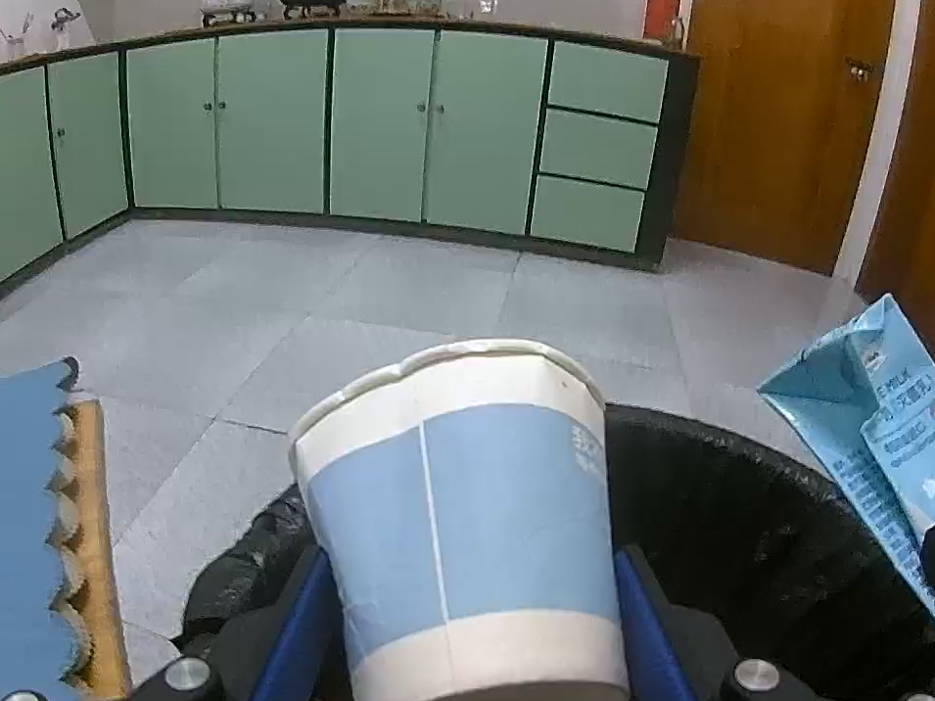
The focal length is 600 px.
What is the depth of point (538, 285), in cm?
180.6
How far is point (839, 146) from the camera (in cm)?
205.7
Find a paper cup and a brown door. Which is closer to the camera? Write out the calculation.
Paper cup: pixel (461, 556), depth ~ 9.2 cm
Brown door: pixel (781, 48), depth ~ 189.3 cm
Comparison: 9.2 < 189.3
Closer: paper cup
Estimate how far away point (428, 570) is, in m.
0.091
